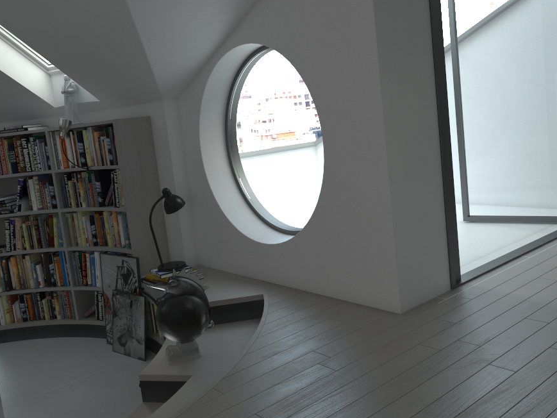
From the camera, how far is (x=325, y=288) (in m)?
3.85

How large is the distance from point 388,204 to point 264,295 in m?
1.22

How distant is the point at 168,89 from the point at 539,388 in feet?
11.4

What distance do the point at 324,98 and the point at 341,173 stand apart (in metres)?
0.48

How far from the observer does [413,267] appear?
344 centimetres

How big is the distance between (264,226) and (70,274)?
217 cm

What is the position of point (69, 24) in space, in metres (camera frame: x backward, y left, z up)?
(-3.90, 1.44, 1.27)

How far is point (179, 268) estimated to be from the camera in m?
4.59

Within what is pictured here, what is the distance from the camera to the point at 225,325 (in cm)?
402

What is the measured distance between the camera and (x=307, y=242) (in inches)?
153

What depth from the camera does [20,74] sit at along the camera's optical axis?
5155mm

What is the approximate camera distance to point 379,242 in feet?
11.1

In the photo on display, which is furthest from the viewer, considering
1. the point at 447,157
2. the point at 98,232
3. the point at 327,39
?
the point at 98,232

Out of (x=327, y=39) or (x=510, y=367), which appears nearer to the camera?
(x=510, y=367)

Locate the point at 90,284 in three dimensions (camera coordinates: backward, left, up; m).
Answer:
(-5.51, 1.81, -0.72)

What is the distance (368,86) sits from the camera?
10.6ft

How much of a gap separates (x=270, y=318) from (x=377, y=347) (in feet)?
2.73

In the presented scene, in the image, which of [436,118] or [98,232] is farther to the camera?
[98,232]

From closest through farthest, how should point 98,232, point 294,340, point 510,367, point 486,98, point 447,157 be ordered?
1. point 510,367
2. point 294,340
3. point 447,157
4. point 98,232
5. point 486,98

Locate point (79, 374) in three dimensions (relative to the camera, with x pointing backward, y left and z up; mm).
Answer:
(-4780, 1648, -1367)

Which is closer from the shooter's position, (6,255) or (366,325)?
(366,325)

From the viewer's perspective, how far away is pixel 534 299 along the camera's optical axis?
3363 mm

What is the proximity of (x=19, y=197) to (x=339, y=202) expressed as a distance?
3.49m
